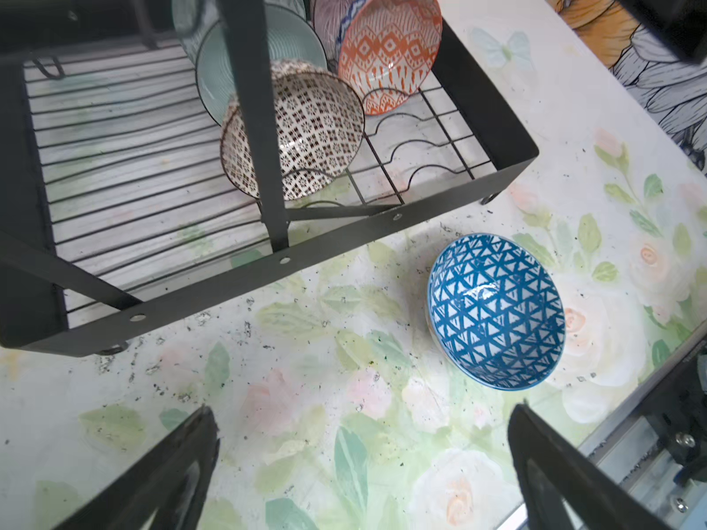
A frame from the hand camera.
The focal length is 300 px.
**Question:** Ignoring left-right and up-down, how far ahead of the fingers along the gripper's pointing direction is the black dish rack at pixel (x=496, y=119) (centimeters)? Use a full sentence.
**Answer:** The black dish rack at pixel (x=496, y=119) lies ahead of the gripper tips, along the gripper axis, by 27.6 centimeters.

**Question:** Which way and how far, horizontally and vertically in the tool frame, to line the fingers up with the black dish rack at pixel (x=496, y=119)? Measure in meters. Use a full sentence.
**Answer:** To center the black dish rack at pixel (x=496, y=119) on the tool axis, the gripper moves 0.144 meters right and 0.067 meters up.

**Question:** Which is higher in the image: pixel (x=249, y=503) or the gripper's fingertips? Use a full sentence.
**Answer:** The gripper's fingertips are higher in the image.

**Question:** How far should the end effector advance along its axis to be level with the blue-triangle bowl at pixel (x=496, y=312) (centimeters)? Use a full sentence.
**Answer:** Counting only the direction the gripper points, the blue-triangle bowl at pixel (x=496, y=312) is ahead of the jaw tips by 16.5 centimeters.

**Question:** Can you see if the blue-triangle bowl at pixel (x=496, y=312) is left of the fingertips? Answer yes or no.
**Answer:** No

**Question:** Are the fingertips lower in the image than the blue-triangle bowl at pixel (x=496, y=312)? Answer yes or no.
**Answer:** Yes.

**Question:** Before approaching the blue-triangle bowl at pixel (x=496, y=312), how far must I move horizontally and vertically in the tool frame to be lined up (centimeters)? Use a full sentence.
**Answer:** The alignment correction needed for the blue-triangle bowl at pixel (x=496, y=312) in the gripper's frame is 12.8 centimeters right and 8.2 centimeters down.

